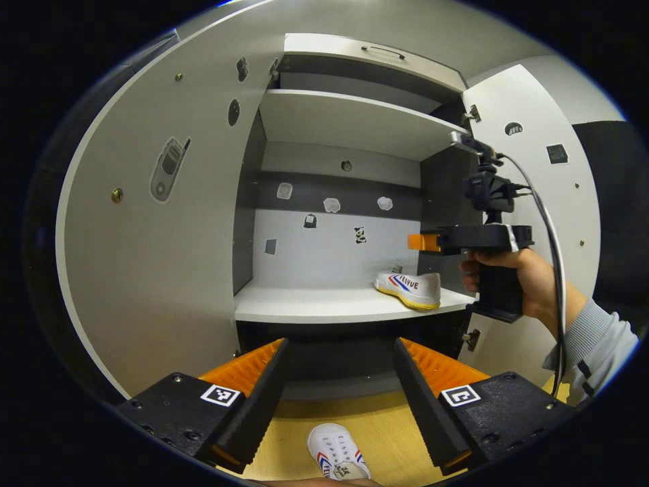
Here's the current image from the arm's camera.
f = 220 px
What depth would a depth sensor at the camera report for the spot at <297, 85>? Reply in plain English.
The camera is 430 millimetres from the spot at <297, 85>.
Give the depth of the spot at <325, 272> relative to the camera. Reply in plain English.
Maybe 558 millimetres.
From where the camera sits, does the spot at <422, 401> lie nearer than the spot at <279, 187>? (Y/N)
Y.
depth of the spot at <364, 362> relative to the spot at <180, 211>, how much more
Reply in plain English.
The spot at <364, 362> is 280 millimetres farther back.
